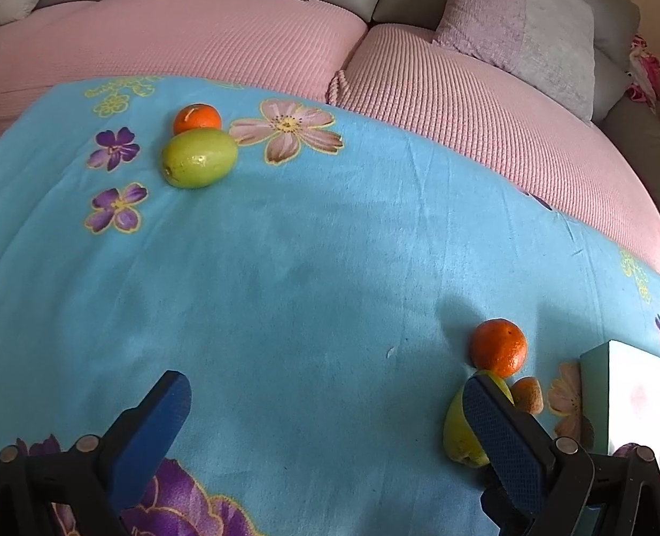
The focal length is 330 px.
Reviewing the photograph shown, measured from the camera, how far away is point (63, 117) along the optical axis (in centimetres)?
19.8

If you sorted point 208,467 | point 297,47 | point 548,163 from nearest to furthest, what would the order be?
1. point 208,467
2. point 548,163
3. point 297,47

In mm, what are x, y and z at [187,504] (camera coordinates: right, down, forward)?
(-62, 103, 105)

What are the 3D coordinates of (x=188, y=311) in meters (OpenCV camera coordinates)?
(-0.072, 0.022, 0.154)

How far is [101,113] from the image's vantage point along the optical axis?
20.7cm

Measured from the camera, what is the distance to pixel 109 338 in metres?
0.135

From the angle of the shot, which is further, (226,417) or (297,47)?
(297,47)

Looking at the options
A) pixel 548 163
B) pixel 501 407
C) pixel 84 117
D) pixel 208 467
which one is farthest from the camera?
pixel 548 163

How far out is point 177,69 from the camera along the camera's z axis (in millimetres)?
298

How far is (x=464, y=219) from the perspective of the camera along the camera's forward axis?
0.233 metres

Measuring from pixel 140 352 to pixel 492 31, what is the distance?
720 millimetres

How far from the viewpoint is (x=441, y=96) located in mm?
360

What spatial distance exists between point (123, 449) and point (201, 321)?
9.6 centimetres

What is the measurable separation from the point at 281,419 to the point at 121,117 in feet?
0.836

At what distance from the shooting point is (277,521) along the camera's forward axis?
111mm

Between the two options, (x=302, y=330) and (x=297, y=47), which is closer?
(x=302, y=330)

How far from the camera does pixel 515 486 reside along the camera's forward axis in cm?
6.5

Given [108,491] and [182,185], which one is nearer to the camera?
[108,491]

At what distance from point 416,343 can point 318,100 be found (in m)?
0.300

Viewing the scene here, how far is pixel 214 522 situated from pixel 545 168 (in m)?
0.468

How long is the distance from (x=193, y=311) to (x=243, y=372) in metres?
0.040

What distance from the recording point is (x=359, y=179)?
22.9 cm

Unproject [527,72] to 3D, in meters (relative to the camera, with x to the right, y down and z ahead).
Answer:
(0.398, -0.397, 0.487)
